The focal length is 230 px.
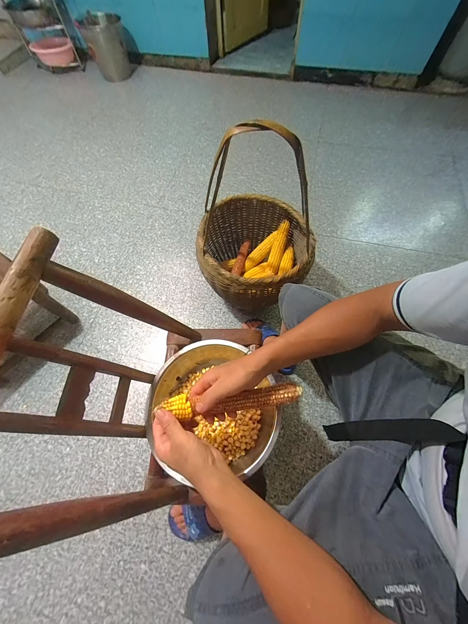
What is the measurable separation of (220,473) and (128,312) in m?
0.305

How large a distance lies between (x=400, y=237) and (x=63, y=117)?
2.188 m

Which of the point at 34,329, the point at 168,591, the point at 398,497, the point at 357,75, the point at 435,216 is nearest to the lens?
the point at 398,497

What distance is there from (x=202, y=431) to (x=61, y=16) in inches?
101.18

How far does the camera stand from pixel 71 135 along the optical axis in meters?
1.466

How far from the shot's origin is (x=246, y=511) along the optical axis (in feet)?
0.996

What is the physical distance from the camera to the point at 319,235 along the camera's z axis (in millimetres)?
1141

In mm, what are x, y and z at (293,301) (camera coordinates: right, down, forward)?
(120, -21, 468)

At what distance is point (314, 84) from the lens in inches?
64.52

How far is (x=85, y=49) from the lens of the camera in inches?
63.93

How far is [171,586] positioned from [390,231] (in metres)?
1.588

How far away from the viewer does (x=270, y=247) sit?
931 mm

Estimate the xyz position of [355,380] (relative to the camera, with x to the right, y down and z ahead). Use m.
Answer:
(0.226, 0.127, 0.430)

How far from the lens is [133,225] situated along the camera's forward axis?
1.174 metres

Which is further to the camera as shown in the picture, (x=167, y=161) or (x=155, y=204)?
(x=167, y=161)

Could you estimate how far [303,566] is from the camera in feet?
0.876

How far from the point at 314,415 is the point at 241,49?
2393mm

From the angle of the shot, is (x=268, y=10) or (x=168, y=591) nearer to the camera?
(x=168, y=591)

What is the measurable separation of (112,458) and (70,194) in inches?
51.67

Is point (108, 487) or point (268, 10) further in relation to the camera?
point (268, 10)

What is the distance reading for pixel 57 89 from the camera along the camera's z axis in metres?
1.638

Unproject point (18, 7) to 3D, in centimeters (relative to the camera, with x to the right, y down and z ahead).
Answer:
(-129.0, -182.1, 138.6)

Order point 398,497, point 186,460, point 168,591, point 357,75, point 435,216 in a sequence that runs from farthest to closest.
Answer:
point 357,75, point 435,216, point 168,591, point 398,497, point 186,460
